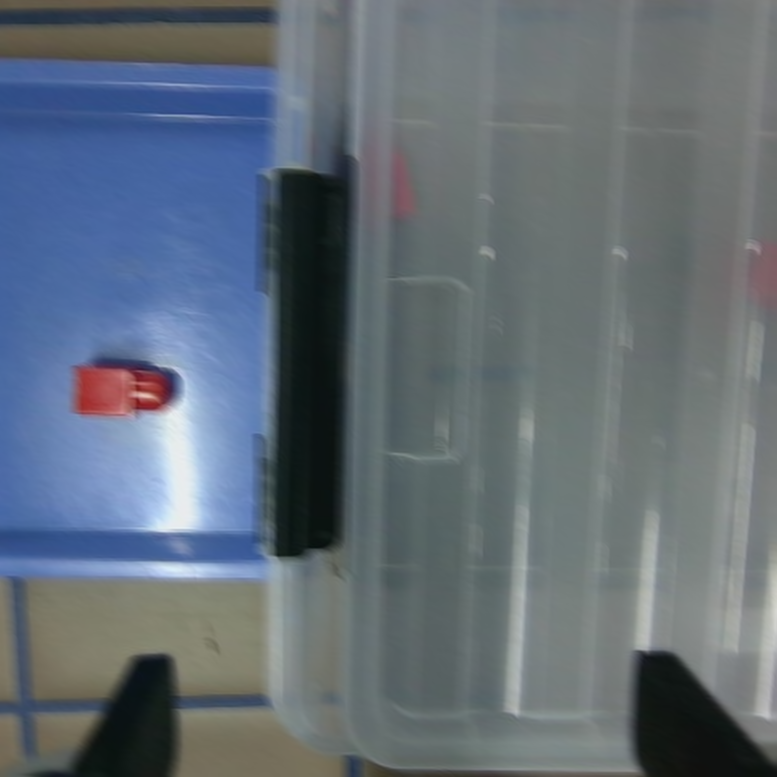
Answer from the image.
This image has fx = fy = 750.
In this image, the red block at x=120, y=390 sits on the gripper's left.
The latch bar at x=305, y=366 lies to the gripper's left.
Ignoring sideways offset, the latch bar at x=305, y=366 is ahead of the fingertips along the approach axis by 19.1 centimeters.
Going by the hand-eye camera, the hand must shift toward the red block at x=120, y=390 up.
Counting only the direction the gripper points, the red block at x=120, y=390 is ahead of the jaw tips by 33.1 centimeters.
